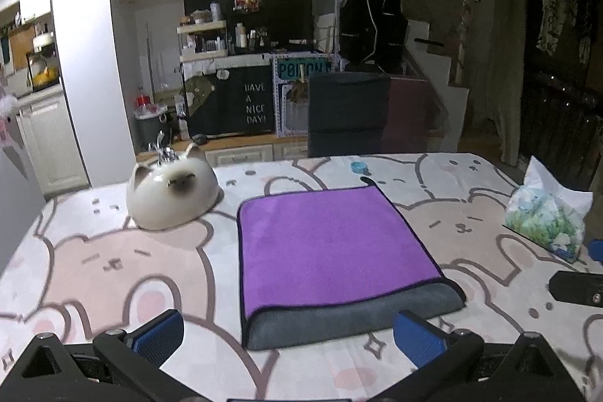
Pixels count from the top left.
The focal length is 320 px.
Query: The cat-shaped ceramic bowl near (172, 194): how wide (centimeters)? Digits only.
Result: 11.4
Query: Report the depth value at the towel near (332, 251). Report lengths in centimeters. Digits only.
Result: 49.0
